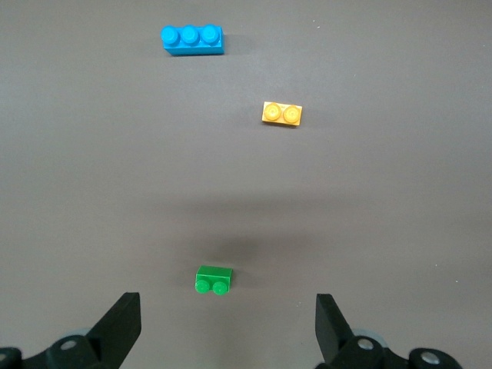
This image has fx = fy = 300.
The yellow block at pixel x=277, y=113 length, in cm? Answer: Somewhere around 5.9 centimeters.
Wider than 5 centimeters? I mean the green brick at pixel x=214, y=278. Answer yes or no. Answer: Yes
For a 5.3 centimeters opening, is the yellow block at pixel x=277, y=113 narrow enough? Answer yes or no. Answer: Yes
